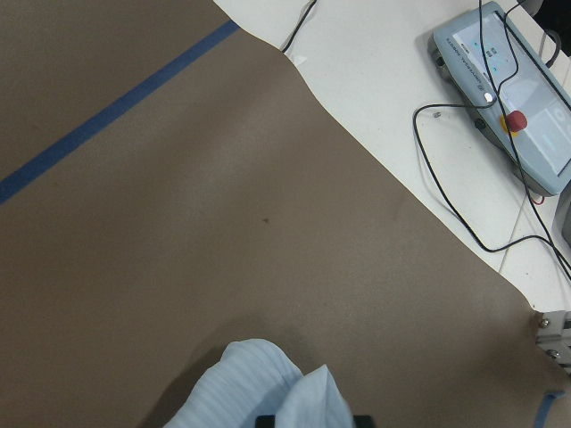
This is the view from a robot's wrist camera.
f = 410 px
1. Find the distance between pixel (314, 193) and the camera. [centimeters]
31
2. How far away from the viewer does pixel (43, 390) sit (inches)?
8
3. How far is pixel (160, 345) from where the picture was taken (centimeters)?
23
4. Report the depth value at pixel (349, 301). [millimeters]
295
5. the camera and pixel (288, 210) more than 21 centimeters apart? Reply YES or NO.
YES.
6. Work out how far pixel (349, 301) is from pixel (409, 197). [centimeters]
11
